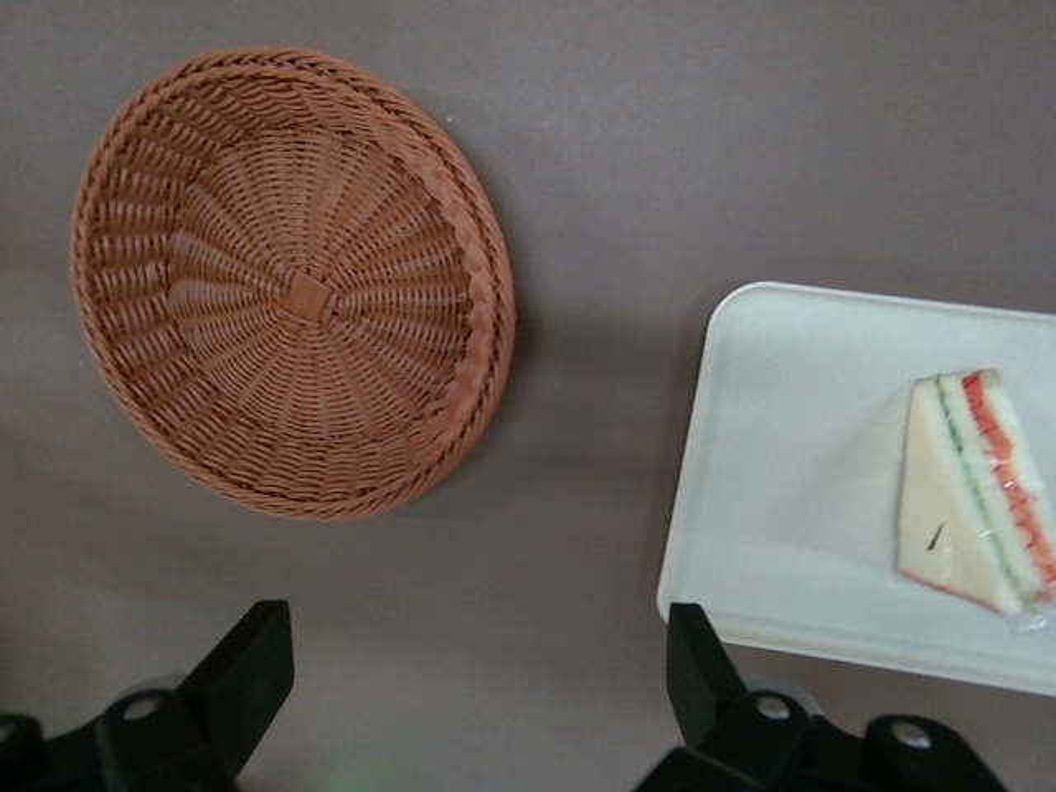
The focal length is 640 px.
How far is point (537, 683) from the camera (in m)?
0.53
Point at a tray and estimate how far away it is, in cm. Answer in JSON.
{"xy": [782, 520], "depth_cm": 45.4}
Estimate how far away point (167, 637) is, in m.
0.56
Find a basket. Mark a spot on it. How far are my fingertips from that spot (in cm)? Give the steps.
Where the fingertips would meet: at (485, 609), depth ≈ 16.3 cm
Basket: at (294, 284), depth ≈ 43.9 cm
Forward = object depth - fingertip depth = 43.9 - 16.3 = 27.6 cm
Right of the fingertips ≈ -15.2 cm
Down from the fingertips ≈ -13.5 cm
Straight-line distance = sqrt(forward^2 + right^2 + down^2) = sqrt(27.6^2 + (-15.2)^2 + (-13.5)^2) = 34.3 cm
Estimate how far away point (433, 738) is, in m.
0.56
